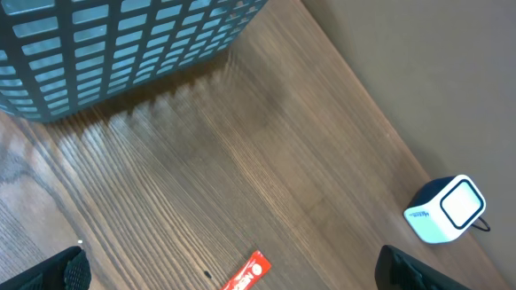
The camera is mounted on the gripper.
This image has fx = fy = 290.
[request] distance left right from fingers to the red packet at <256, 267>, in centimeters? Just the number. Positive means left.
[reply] -3.5
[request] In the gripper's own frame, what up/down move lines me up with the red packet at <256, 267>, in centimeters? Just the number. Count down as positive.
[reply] 25.2
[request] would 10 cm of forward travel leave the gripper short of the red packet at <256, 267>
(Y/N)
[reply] Y
